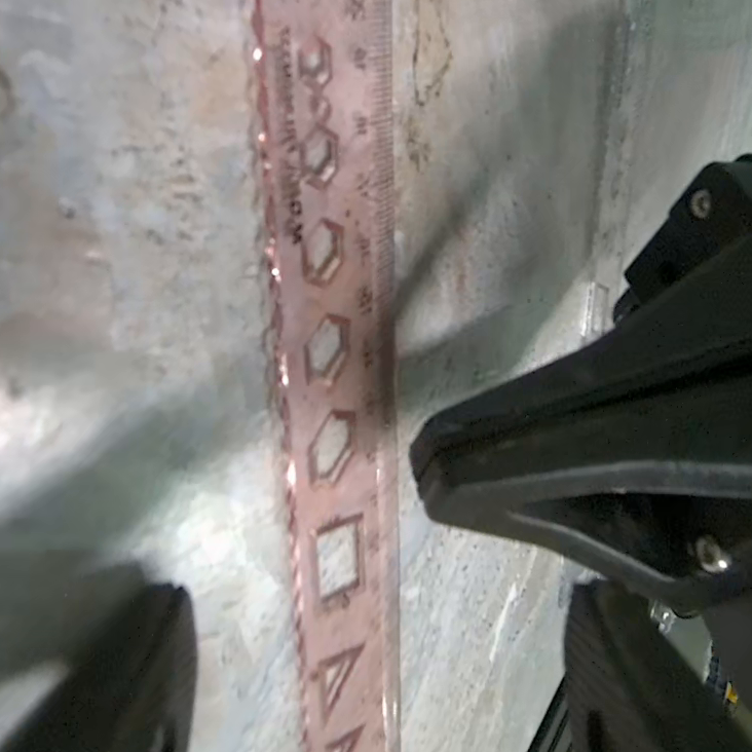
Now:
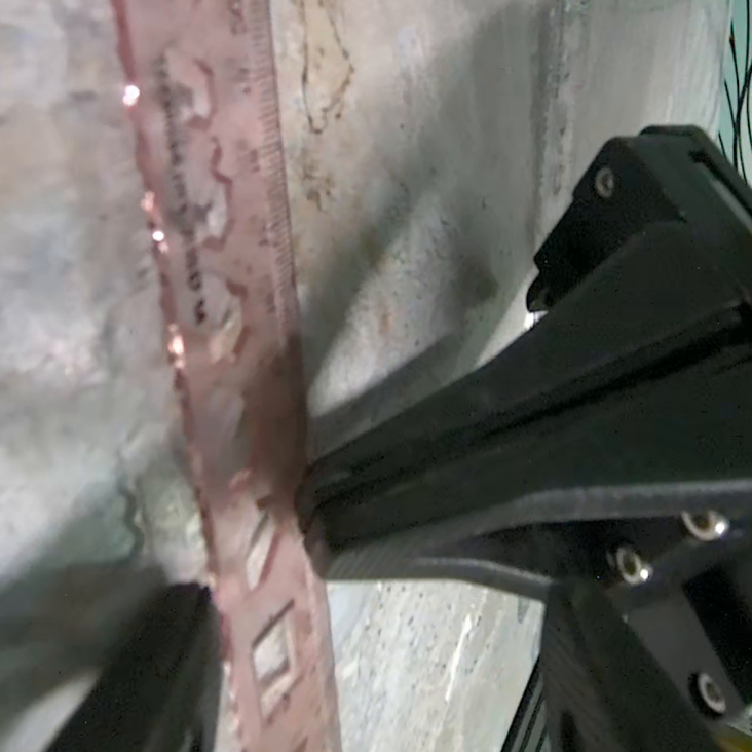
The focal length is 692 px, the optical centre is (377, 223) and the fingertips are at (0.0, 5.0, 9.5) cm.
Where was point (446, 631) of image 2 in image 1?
[493, 591]
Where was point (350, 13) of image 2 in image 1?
[453, 9]
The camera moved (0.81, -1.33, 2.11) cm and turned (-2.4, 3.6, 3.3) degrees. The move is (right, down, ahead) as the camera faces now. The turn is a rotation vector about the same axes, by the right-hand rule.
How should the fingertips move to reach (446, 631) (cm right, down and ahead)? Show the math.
In image 1: (493, 591)
Lens distortion: small
With the camera's turn undone = (493, 591) rotated by (2.4, -3.6, -3.3) degrees = (466, 546)
Parallax in y = 546 - 631 = -85 px
Pixels from centre = 546 - 223 = 323 px
Depth = (focal length × move down - pixels from centre × move ahead) / parallax = (692 × (-1.33) - 323 × 2.11) / (-85) = (-920.36 - 681.53) / (-85) = -1601.89 / (-85) = 18.8 cm
Right of the camera ≈ 1.9 cm
Down from the camera ≈ 10.4 cm
From the fingertips = (right, down, depth) - fingertips = (1.9, 10.4, 18.8) - (0.0, 5.0, 9.5) = (1.9, 5.4, 9.3) cm
Between the fingers? no
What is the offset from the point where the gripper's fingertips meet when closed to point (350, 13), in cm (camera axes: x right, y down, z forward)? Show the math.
In image 1: (453, 9)
Lens distortion: small
With the camera's turn undone = (453, 9) rotated by (2.4, -3.6, -3.3) degrees = (397, -25)
Parallax in x = 397 - 350 = 47 px
Pixels from centre = 397 - 377 = 20 px
Depth = (focal length × move right - pixels from centre × move ahead) / parallax = (692 × 0.81 - 20 × 2.11) / 47 = (560.52 - 42.2) / 47 = 518.32 / 47 = 11.0 cm
Right of the camera ≈ -0.4 cm
Down from the camera ≈ -3.1 cm
From the fingertips = (right, down, depth) - fingertips = (-0.4, -3.1, 11.0) - (0.0, 5.0, 9.5) = (-0.4, -8.1, 1.5) cm
Between the fingers? no
